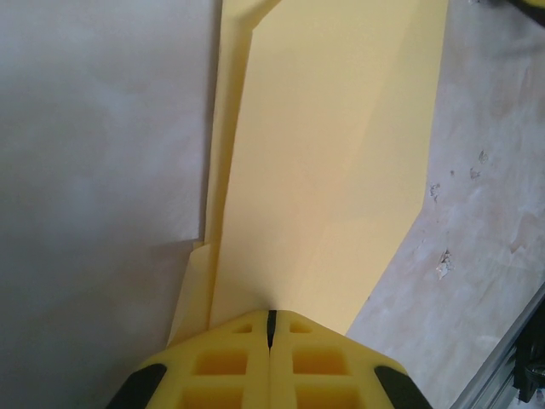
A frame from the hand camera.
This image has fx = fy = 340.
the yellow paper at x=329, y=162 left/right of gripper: right
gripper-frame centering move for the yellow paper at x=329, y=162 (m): right 0.017, up 0.041
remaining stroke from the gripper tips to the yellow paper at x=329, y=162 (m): 0.024
